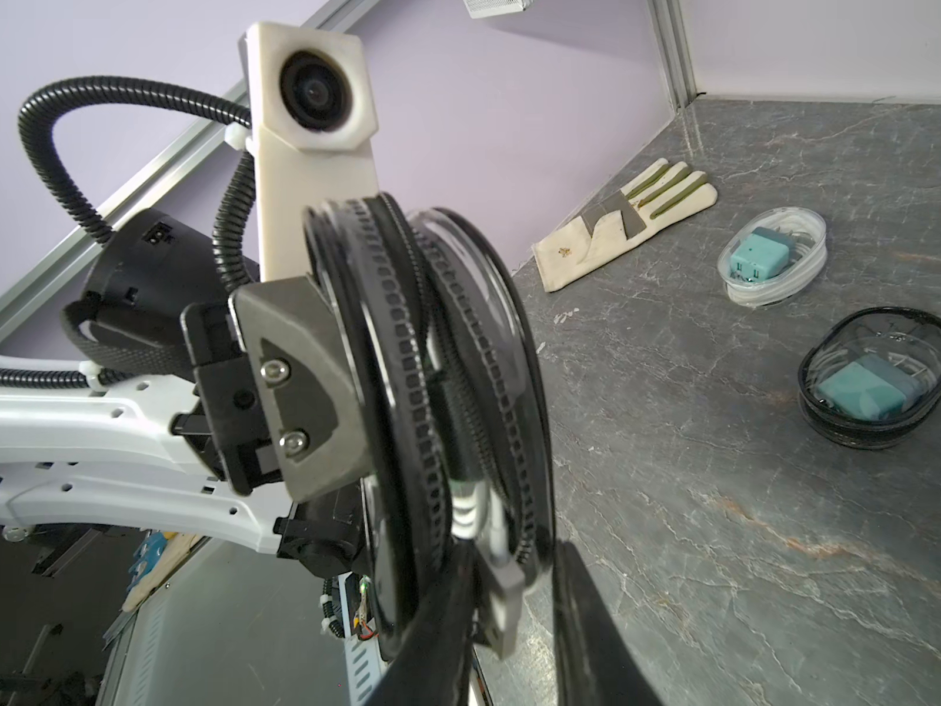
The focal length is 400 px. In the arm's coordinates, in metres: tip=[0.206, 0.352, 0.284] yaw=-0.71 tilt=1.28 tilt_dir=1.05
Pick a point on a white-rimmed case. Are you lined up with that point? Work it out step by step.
White-rimmed case: at (771, 264)
Spot straight below the gripper: (718, 687)
Error right in the image ≈ 0.153 m
Error up in the image ≈ 0.290 m
Image right, in the arm's axes = (cos(yaw), sin(yaw)) = (cos(-0.71), sin(-0.71)) = (0.758, -0.652)
Image up, in the arm's axes = (-sin(yaw), cos(yaw)) = (0.652, 0.758)
Move = error right * image right + error up * image up = 0.153 * (0.758, -0.652) + 0.290 * (0.652, 0.758) = (0.305, 0.120) m
Target = tip + move = (0.206, 0.352) + (0.305, 0.120) = (0.511, 0.472) m
Length of the move = sqrt(0.305^2 + 0.120^2) = 0.328 m
Lined up (within 0.02 m)? 0.328 >= 0.02, so no
